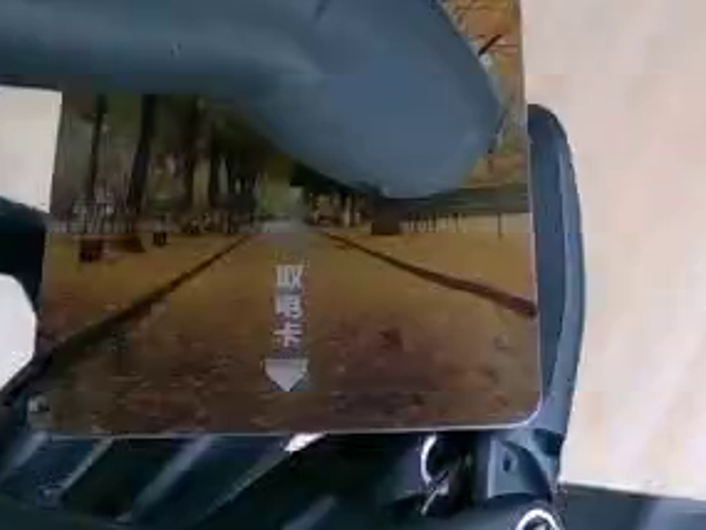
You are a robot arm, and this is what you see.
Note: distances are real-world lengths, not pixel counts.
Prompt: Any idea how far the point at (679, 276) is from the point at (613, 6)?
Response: About 9.0 cm.

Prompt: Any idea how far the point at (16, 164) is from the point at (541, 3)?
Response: About 13.6 cm.

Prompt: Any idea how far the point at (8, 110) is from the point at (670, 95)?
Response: About 17.8 cm.

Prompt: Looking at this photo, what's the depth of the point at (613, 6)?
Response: About 28.8 cm.

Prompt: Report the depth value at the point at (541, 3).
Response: About 28.0 cm.

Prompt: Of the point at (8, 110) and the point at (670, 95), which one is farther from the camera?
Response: The point at (670, 95).

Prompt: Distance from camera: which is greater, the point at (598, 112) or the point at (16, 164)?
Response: The point at (598, 112).

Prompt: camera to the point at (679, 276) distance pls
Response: About 32.9 cm.

